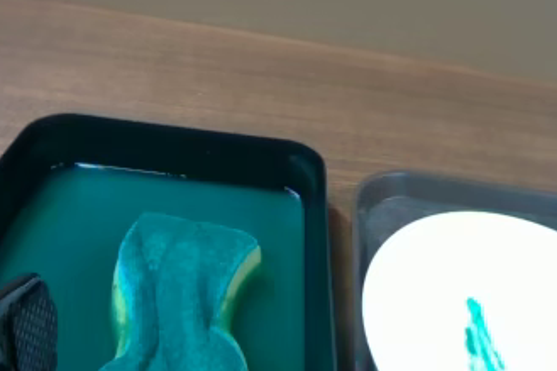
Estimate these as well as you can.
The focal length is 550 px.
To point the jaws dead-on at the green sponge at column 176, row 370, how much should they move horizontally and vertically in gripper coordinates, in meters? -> Left 0.062 m / down 0.125 m
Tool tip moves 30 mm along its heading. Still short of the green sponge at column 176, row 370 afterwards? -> Yes
